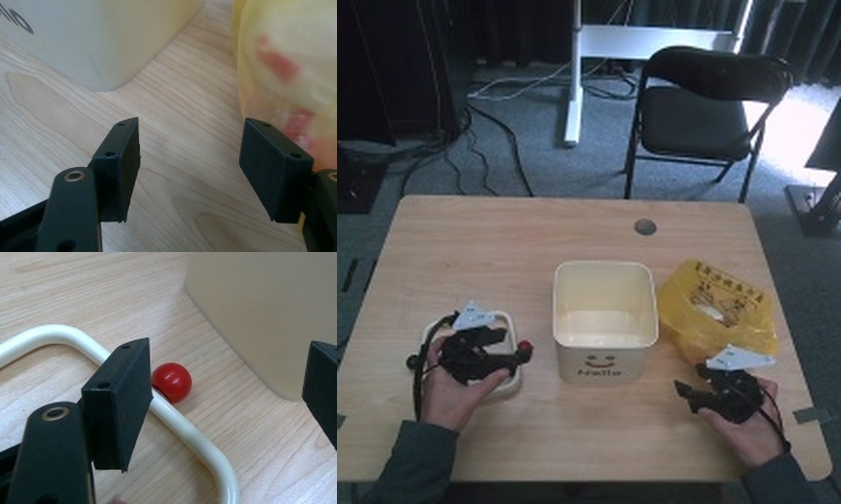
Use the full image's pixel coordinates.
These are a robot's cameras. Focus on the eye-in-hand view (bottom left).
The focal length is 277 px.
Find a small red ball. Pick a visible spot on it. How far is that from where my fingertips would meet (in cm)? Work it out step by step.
Where the fingertips would meet: pixel (227, 370), depth ≈ 11.4 cm
Small red ball: pixel (172, 382), depth ≈ 16.0 cm
Ahead = object depth − fingertip depth = 16.0 − 11.4 = 4.6 cm
Right of the fingertips ≈ -2.8 cm
Down from the fingertips ≈ 1.0 cm
Straight-line distance = √(ahead² + right² + down²) = √(4.6² + (-2.8)² + 1.0²) = 5.5 cm
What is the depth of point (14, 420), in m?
0.150
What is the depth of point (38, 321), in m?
0.184
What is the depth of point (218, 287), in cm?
18.9
